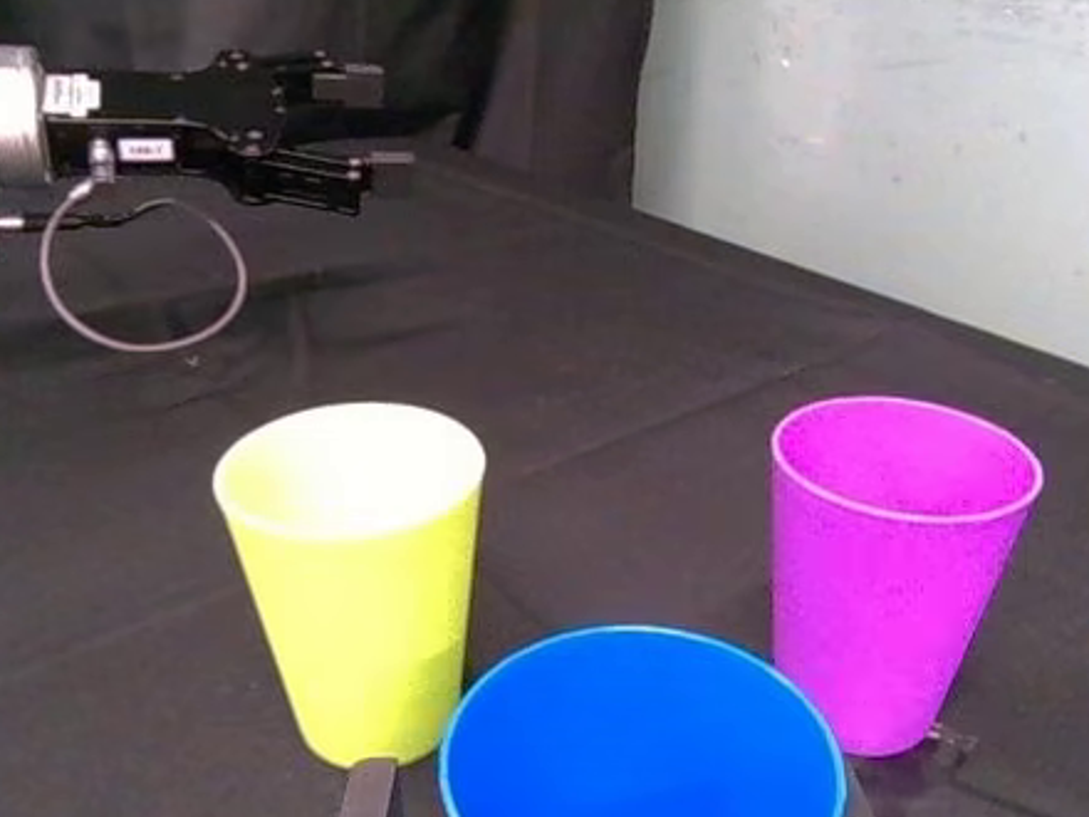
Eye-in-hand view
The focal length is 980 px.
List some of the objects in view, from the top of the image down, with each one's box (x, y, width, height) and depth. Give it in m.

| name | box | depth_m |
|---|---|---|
| purple plastic cup | [772, 396, 272, 362] | 0.212 |
| yellow plastic cup | [213, 401, 272, 366] | 0.261 |

